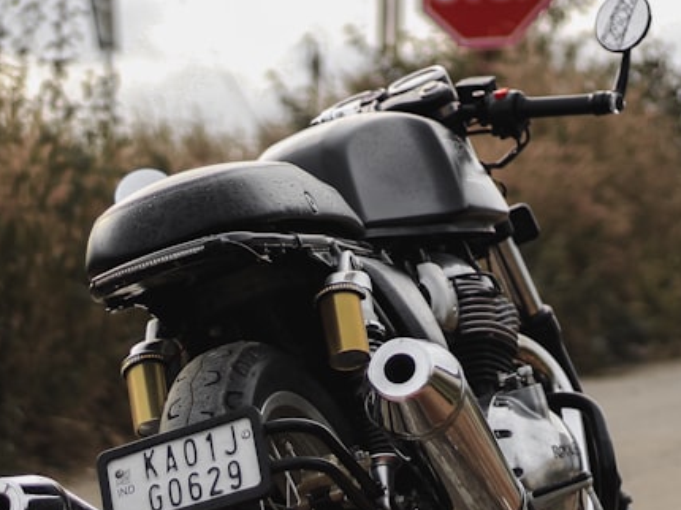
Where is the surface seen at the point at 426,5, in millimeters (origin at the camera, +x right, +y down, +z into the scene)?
(754, -2183, 17807)

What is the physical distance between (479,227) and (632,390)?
9.03 meters

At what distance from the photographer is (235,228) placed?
12.4 ft

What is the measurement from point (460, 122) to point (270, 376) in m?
1.40

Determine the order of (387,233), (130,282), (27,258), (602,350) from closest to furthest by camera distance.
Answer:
1. (130,282)
2. (387,233)
3. (27,258)
4. (602,350)

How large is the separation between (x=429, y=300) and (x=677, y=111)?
18.5 metres

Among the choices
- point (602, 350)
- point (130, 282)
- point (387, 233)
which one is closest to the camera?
point (130, 282)

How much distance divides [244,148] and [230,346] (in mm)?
10311

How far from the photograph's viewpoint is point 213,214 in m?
3.77

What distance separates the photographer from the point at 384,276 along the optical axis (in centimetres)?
420

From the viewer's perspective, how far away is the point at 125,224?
150 inches

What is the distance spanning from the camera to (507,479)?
13.1ft

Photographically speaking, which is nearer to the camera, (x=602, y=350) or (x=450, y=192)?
(x=450, y=192)

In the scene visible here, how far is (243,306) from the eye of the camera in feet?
13.0

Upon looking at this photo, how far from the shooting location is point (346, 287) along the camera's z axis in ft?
12.7

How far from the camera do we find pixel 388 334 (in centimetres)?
413

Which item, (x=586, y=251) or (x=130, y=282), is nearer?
(x=130, y=282)

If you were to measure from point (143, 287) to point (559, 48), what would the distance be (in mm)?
15817

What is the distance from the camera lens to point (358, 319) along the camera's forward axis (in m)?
3.86

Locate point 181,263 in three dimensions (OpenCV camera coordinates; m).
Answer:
(-0.30, 0.02, 3.74)

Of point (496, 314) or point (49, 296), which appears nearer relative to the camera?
point (496, 314)

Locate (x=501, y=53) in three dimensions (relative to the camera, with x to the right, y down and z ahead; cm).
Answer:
(146, -184, 1853)

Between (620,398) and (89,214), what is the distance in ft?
13.6
